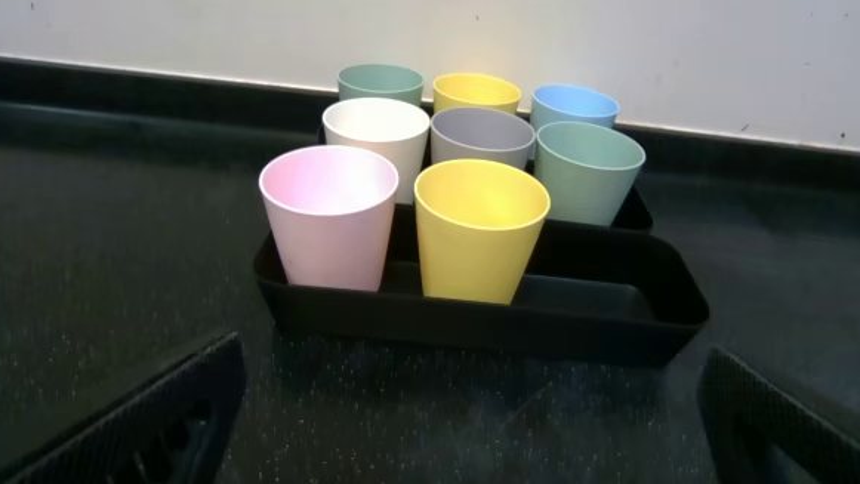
[INFO] the sage green cup at (594, 150) measured width: 6.5 cm
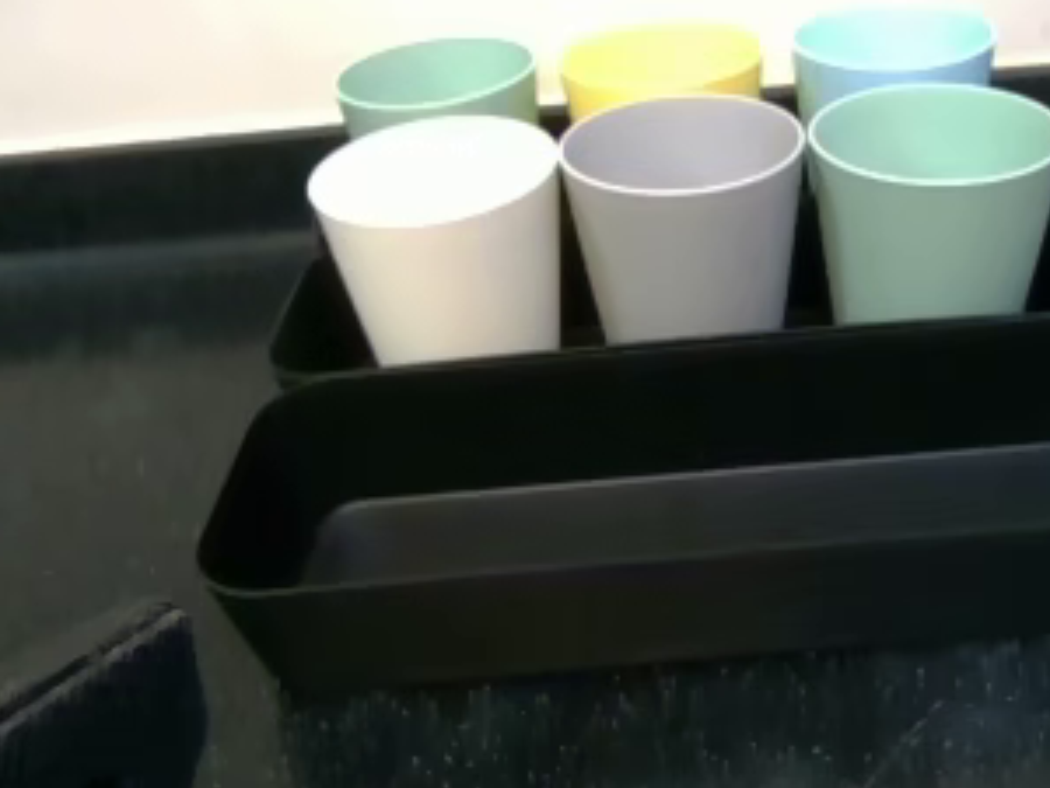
[INFO] the white cup at (460, 285) measured width: 6.5 cm
